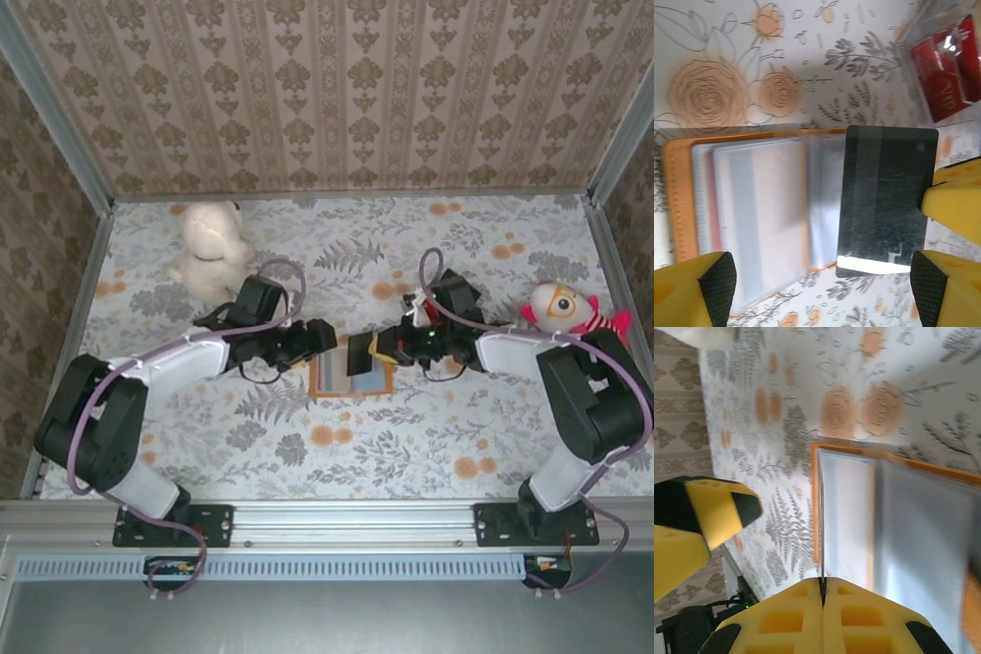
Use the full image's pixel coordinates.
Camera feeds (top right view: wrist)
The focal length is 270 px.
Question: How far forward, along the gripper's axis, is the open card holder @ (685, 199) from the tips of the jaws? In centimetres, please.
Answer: roughly 3.6 cm

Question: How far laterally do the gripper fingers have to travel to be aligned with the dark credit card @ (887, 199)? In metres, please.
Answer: 0.037 m right

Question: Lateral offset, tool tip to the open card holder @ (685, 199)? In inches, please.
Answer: 2.5 in left

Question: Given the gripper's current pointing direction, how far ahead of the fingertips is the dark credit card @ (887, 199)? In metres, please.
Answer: roughly 0.055 m

